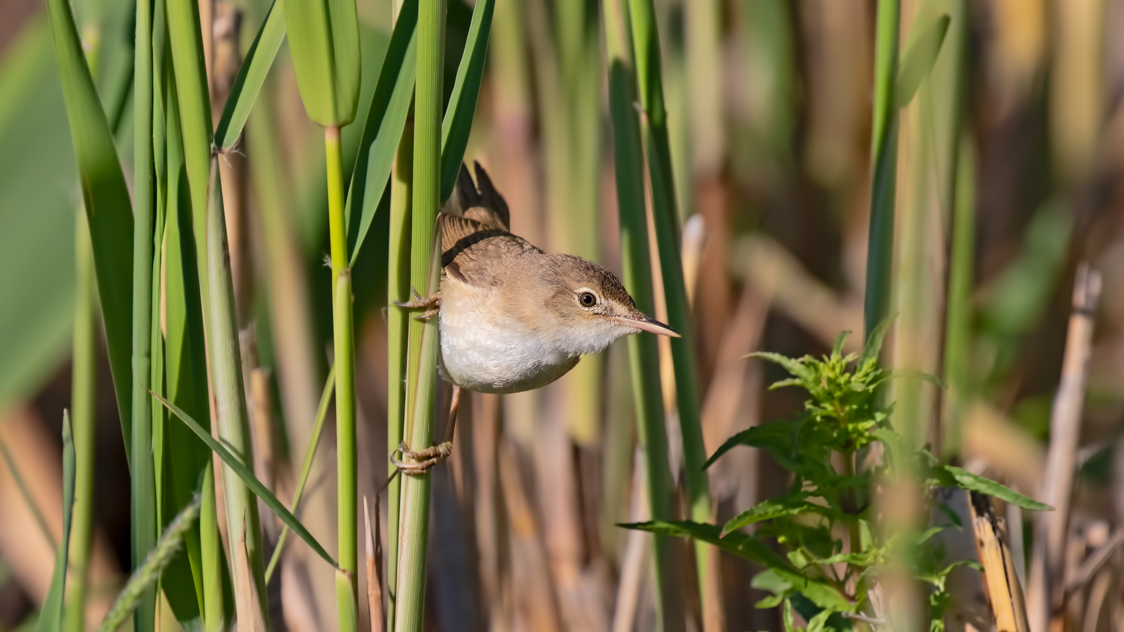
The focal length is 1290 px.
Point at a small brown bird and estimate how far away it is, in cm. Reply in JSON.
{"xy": [518, 302], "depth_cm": 35.4}
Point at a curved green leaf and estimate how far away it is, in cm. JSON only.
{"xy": [751, 555], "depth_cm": 29.1}
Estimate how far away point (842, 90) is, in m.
0.48
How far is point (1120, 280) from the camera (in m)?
0.48
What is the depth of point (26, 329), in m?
0.35
